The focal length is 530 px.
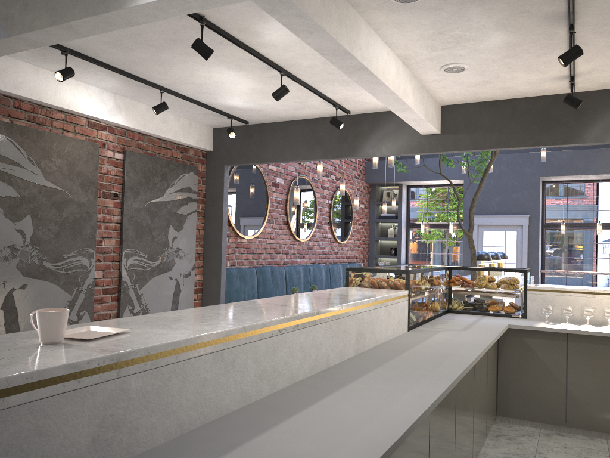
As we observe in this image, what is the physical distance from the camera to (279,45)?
4.07 m

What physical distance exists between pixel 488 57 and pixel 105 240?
407cm

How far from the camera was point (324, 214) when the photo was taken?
10.4m

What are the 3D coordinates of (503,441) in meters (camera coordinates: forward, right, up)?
(4.07, 1.52, -1.59)

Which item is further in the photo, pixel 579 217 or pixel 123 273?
pixel 579 217

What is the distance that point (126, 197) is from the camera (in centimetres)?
574

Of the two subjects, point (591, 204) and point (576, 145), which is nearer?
point (576, 145)

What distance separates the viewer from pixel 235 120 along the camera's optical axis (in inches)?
257

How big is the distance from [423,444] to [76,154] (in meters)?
4.31

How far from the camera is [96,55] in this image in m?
4.39

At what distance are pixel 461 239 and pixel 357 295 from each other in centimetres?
926

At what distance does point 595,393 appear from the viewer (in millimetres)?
4184

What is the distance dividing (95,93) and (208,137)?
1.83 meters

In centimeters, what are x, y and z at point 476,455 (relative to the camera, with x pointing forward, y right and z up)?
(361, 117, -151)

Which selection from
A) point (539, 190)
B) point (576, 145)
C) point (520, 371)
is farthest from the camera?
point (539, 190)

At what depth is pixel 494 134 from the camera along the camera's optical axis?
538cm

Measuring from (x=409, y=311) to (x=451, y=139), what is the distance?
2.42 m

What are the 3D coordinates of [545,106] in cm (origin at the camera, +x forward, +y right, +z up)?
(518, 236, 125)

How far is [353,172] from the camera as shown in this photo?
38.4 ft

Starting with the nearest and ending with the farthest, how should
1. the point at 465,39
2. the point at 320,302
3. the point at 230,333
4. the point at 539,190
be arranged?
the point at 230,333
the point at 320,302
the point at 465,39
the point at 539,190

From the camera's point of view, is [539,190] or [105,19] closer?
[105,19]

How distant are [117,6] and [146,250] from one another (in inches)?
140

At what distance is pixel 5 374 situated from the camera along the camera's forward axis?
116 centimetres
